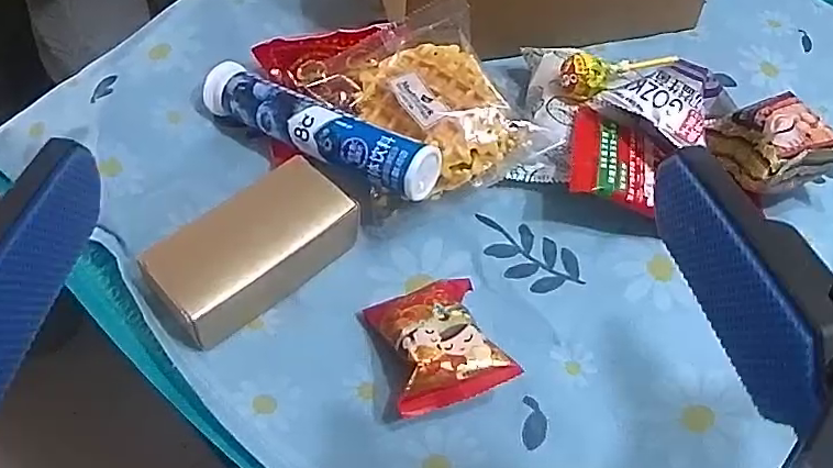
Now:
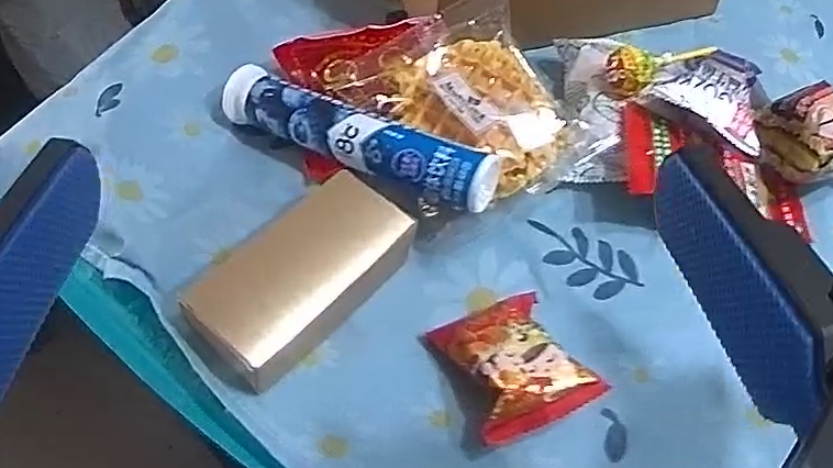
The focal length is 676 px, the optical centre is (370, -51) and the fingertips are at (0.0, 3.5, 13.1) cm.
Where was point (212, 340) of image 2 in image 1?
[163, 297]
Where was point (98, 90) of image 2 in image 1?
[95, 81]
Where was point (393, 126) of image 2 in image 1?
[346, 118]
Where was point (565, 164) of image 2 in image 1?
[514, 162]
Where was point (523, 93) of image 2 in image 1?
[475, 94]
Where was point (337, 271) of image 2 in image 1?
[280, 244]
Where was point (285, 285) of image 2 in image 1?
[232, 254]
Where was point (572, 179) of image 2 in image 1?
[520, 177]
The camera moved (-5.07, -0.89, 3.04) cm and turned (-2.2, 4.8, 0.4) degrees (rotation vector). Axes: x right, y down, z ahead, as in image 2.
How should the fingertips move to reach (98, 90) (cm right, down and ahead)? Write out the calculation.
Match in image 1: (95, 81)
Lens distortion: large, but it mostly cancels out here
Corrected for the turn = (95, 81) rotated by (2.2, -4.8, -0.4) degrees = (30, 61)
Disparity in x = 30 - 98 = -68 px
Pixels from centre = 30 - 370 = -340 px
Depth = (focal length * move right - pixels from centre * move ahead) / disparity = (676 * (-5.07) - (-340) * 3.04) / (-68) = (-3427.32 - (-1033.6)) / (-68) = -2393.72 / (-68) = 35.2 cm
Right of the camera: about -15.3 cm
Down from the camera: about 8.0 cm
From the fingertips = (right, down, depth) - fingertips = (-15.3, 8.0, 35.2) - (0.0, 3.5, 13.1) = (-15.3, 4.5, 22.1) cm
Would closing now pinch that exact spot? no
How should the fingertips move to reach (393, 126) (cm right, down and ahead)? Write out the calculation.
Match in image 1: (346, 118)
Lens distortion: small
Corrected for the turn = (346, 118) rotated by (2.2, -4.8, -0.4) degrees = (291, 92)
Disparity in x = 291 - 393 = -102 px
Pixels from centre = 291 - 370 = -79 px
Depth = (focal length * move right - pixels from centre * move ahead) / disparity = (676 * (-5.07) - (-79) * 3.04) / (-102) = (-3427.32 - (-240.16)) / (-102) = -3187.16 / (-102) = 31.2 cm
Right of the camera: about 1.1 cm
Down from the camera: about 8.4 cm
From the fingertips = (right, down, depth) - fingertips = (1.1, 8.4, 31.2) - (0.0, 3.5, 13.1) = (1.1, 4.9, 18.1) cm
Would closing now pinch that exact spot? no
